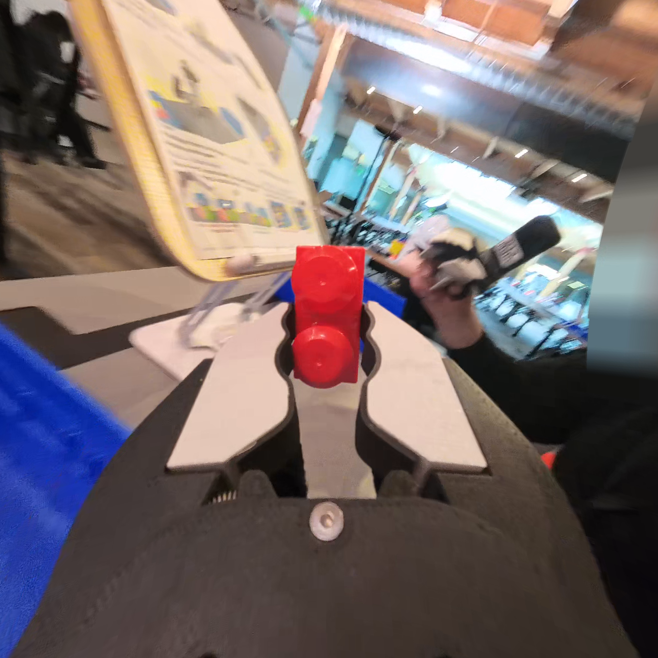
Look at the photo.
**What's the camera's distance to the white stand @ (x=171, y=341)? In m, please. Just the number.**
0.382

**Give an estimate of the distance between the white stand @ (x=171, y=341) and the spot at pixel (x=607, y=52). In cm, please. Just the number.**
468.2

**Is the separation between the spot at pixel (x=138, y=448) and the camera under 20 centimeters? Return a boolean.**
True

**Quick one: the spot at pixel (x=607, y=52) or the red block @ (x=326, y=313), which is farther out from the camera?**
spot at pixel (x=607, y=52)

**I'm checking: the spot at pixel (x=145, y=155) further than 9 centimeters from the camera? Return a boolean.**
True

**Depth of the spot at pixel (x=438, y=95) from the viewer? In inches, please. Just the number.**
142.6

